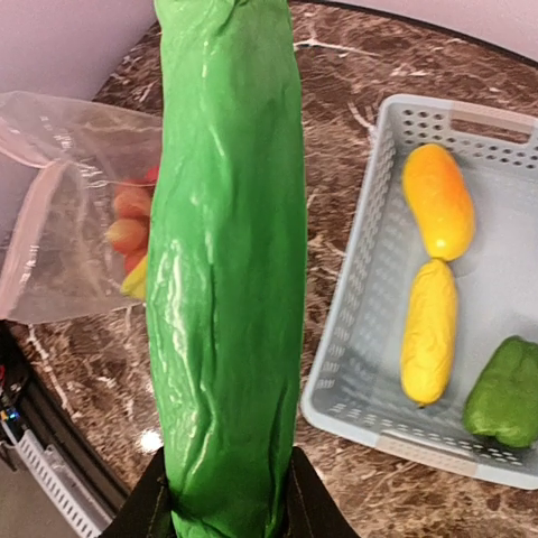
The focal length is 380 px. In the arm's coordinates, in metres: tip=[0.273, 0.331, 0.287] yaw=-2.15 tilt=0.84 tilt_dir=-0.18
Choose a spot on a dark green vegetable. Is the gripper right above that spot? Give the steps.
Dark green vegetable: pixel (507, 402)
Going straight down, the gripper lands at: (339, 411)
Error right in the picture ≈ 0.133 m
Error up in the picture ≈ -0.006 m, ignoring height (the point only appears above the landing spot because of the viewpoint)
Picture right, in the arm's axes = (cos(yaw), sin(yaw)) = (cos(-2.15), sin(-2.15)) = (-0.547, -0.837)
Picture up, in the arm's axes = (-sin(yaw), cos(yaw)) = (0.837, -0.547)
Move = error right * picture right + error up * picture up = 0.133 * (-0.547, -0.837) + (-0.006) * (0.837, -0.547) = (-0.078, -0.108) m
Target = tip + move = (0.273, 0.331) + (-0.078, -0.108) = (0.195, 0.223) m
Distance to move = sqrt((-0.078)^2 + (-0.108)^2) = 0.133 m
Lined up (within 0.02 m)? 0.133 >= 0.02, so no
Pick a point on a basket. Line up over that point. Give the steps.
Basket: pixel (525, 275)
Going straight down, the gripper lands at: (339, 411)
Error right in the picture ≈ 0.185 m
Error up in the picture ≈ 0.104 m
Picture right, in the arm's axes = (cos(yaw), sin(yaw)) = (cos(-2.15), sin(-2.15)) = (-0.547, -0.837)
Picture up, in the arm's axes = (-sin(yaw), cos(yaw)) = (0.837, -0.547)
Move = error right * picture right + error up * picture up = 0.185 * (-0.547, -0.837) + 0.104 * (0.837, -0.547) = (-0.014, -0.212) m
Target = tip + move = (0.273, 0.331) + (-0.014, -0.212) = (0.259, 0.119) m
Distance to move = sqrt((-0.014)^2 + (-0.212)^2) = 0.212 m
Lined up to begin with (within 0.02 m)? 0.212 >= 0.02, so no
